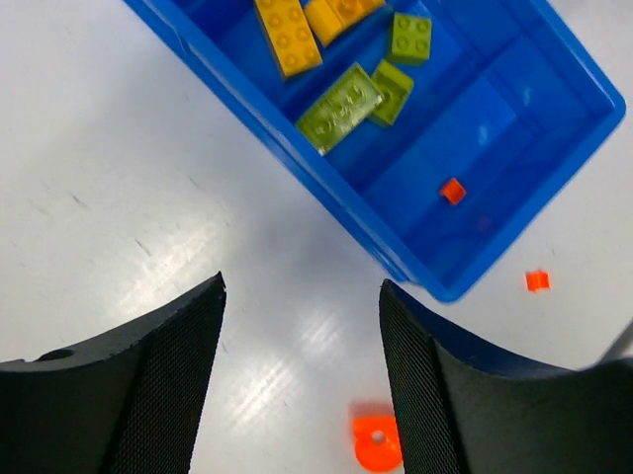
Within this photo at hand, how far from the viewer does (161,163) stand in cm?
30.3

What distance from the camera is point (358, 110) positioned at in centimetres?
28.9

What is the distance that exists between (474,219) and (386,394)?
6.58 inches

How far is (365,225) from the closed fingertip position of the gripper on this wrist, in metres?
0.107

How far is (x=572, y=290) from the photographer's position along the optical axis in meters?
0.364

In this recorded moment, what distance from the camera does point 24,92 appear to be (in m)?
0.286

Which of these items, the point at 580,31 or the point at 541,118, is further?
the point at 580,31

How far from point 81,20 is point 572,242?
46.0 centimetres

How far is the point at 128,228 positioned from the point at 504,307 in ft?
1.088

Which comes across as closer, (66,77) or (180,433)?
(180,433)

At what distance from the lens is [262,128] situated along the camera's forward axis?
0.954 ft

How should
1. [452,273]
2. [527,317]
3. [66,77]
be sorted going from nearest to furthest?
[452,273] → [66,77] → [527,317]

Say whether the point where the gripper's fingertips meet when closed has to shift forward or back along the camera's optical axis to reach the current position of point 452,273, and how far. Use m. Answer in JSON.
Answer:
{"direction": "forward", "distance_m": 0.119}

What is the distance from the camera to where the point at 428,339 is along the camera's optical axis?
0.088 m

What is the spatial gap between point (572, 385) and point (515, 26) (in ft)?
1.043

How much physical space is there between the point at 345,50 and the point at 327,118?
7.2 cm

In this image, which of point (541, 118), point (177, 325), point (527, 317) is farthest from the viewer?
point (527, 317)

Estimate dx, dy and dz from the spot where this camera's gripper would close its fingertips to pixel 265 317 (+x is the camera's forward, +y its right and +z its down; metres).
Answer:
(0.169, -0.035, 0.046)

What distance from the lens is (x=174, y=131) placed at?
0.304 meters

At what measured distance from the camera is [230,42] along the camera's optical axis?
0.999 ft

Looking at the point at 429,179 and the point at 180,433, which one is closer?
the point at 180,433

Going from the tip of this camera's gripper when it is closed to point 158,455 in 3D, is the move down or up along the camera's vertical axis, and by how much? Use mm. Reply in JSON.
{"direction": "down", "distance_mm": 34}

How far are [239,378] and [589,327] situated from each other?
1.087 feet

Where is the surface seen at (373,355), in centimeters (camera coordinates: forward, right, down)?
(33.4, 5.0, 10.0)

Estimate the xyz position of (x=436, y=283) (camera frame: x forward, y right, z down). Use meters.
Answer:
(0.251, 0.079, 0.029)

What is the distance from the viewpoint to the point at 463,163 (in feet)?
1.113

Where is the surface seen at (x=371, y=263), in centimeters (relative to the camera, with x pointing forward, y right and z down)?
(33.1, 4.8, 2.0)
